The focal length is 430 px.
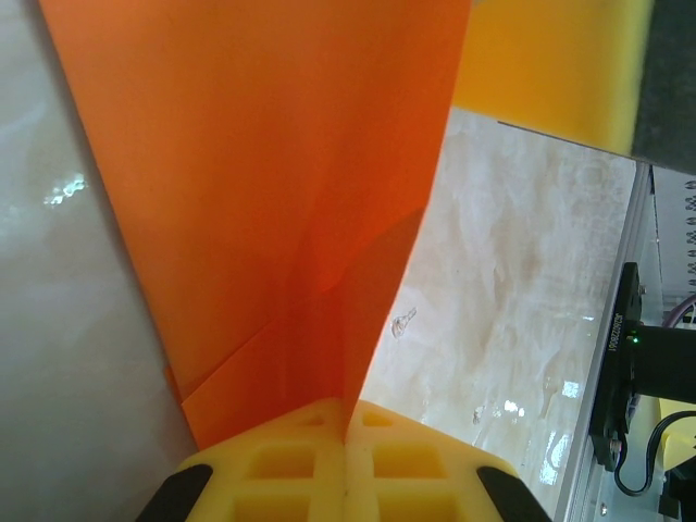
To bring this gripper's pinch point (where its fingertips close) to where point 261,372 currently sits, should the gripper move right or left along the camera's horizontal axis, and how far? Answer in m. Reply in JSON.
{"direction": "left", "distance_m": 0.017}

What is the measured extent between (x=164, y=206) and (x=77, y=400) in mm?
34

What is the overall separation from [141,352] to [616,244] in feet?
1.43

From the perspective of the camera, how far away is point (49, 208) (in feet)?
0.21

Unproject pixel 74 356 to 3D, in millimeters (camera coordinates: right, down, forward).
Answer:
(-41, 14, 66)

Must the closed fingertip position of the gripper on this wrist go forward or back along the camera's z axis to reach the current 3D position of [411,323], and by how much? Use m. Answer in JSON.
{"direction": "forward", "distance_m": 0.044}

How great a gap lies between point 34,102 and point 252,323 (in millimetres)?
52

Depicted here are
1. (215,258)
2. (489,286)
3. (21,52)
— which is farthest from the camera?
(489,286)

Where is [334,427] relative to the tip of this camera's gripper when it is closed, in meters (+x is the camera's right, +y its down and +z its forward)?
(-0.002, -0.005, -0.017)

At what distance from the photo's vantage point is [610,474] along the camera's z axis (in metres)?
0.38

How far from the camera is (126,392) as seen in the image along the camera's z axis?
0.07m

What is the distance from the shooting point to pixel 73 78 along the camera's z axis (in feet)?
0.21

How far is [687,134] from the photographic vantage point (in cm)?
5.6

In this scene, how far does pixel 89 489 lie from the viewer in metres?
0.07

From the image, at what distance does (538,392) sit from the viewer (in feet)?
0.77

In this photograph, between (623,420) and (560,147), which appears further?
(623,420)

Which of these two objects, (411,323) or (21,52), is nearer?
(21,52)

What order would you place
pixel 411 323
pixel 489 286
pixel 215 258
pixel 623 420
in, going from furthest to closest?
pixel 623 420
pixel 489 286
pixel 411 323
pixel 215 258

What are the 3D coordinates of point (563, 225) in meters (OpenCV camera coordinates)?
(0.139, -0.024, 0.265)

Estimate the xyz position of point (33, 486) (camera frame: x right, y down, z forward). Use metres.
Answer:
(-0.045, 0.033, 0.062)

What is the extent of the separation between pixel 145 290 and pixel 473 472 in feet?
0.20

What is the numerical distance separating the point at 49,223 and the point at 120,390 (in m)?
0.03

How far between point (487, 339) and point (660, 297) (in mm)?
658

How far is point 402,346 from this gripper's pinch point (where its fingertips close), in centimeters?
4.5

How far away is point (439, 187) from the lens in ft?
0.49

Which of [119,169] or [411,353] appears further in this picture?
[411,353]

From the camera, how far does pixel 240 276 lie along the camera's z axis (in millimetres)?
86
